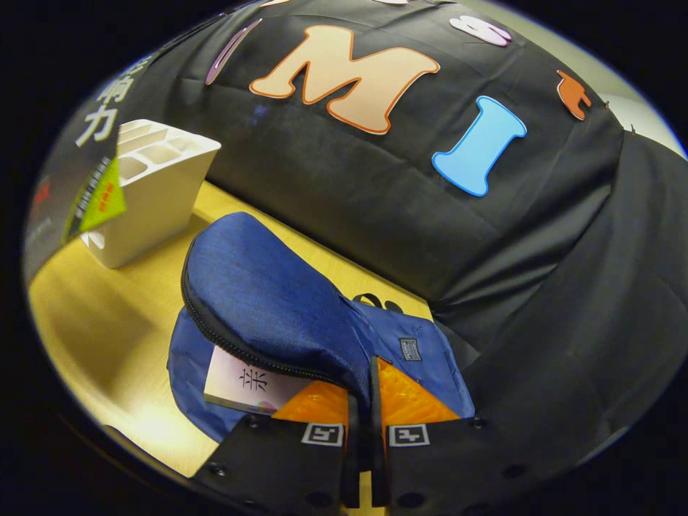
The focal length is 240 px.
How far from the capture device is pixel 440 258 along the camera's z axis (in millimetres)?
554

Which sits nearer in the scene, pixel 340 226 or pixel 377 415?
pixel 377 415

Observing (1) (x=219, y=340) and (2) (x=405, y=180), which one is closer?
(1) (x=219, y=340)

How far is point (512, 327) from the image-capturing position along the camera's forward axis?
0.568 meters

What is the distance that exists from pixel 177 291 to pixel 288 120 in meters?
0.477

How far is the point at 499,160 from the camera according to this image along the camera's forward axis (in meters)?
0.413

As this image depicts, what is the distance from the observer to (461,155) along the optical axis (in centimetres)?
42.9

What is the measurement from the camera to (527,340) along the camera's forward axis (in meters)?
0.503

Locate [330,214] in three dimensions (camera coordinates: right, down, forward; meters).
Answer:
(-0.036, -0.121, 0.558)

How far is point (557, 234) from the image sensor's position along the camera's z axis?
45.5cm

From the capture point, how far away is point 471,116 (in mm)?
377

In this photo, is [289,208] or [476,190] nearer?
[476,190]

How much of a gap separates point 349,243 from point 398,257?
0.439ft

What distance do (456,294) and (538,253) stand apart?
29.4cm

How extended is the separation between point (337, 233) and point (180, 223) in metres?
0.373

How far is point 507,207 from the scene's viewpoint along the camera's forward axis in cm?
45.8

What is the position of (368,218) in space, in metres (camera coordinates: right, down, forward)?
(0.057, -0.107, 0.544)
